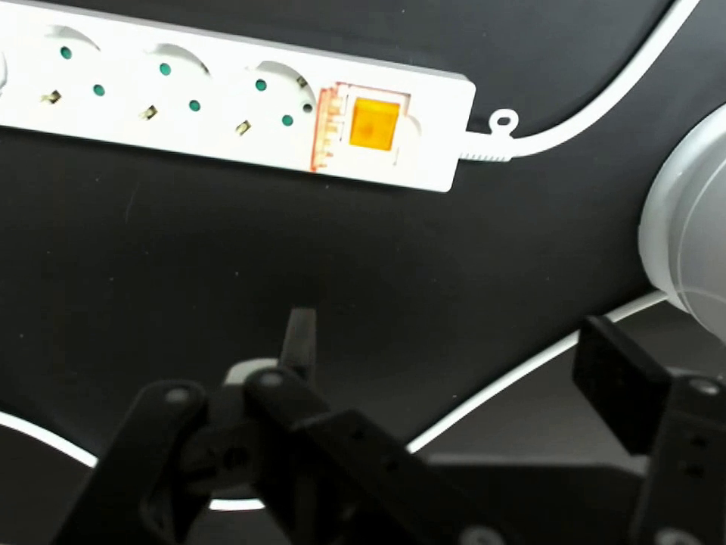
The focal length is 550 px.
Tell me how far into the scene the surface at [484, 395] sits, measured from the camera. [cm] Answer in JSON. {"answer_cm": 34.9}
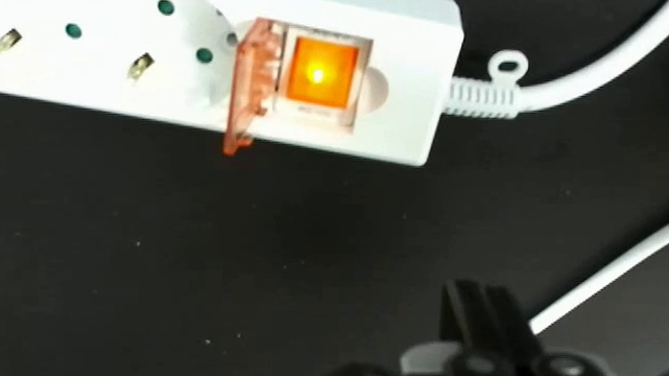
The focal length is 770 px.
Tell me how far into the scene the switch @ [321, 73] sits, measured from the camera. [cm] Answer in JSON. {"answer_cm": 24.4}
